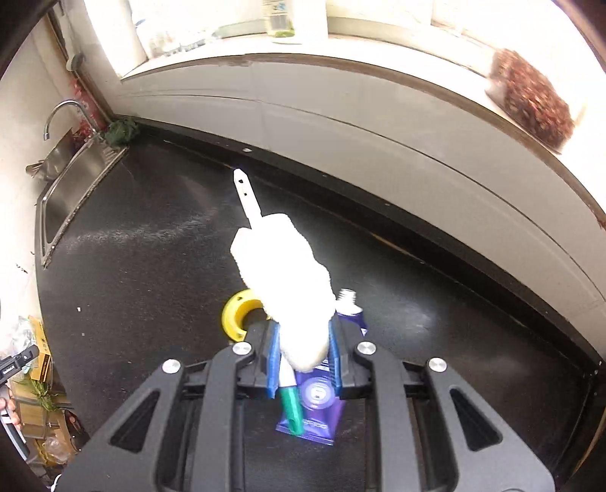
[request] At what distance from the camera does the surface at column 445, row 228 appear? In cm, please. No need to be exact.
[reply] About 22 cm.
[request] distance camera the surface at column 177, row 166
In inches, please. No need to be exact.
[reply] About 14 in.
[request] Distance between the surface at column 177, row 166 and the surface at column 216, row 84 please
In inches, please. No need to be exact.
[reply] About 8 in.
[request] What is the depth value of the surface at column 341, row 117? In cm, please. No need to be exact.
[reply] About 19 cm.
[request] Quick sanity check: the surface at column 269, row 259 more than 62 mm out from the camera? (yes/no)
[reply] Yes.
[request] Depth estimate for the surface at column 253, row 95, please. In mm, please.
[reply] About 215 mm.
